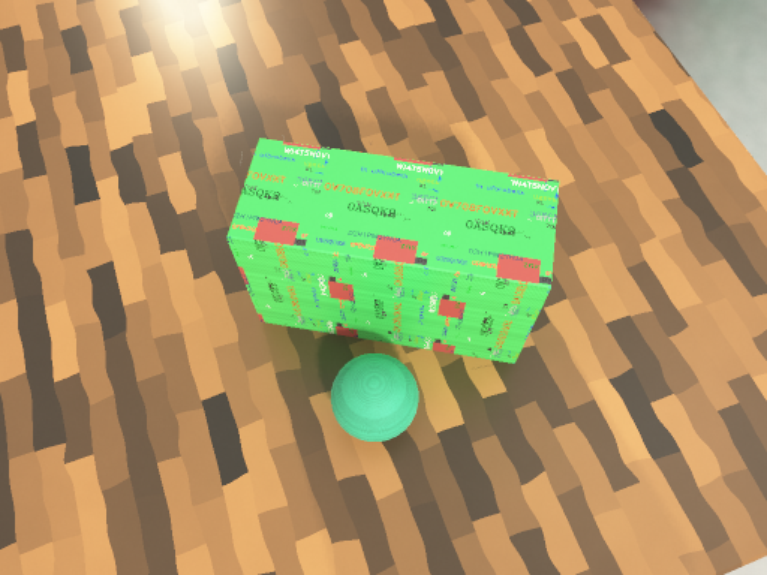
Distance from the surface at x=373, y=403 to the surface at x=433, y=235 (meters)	0.082
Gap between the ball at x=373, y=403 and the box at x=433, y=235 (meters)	0.016
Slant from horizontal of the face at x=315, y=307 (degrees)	90
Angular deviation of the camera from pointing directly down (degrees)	27
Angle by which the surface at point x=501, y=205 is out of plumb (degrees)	90
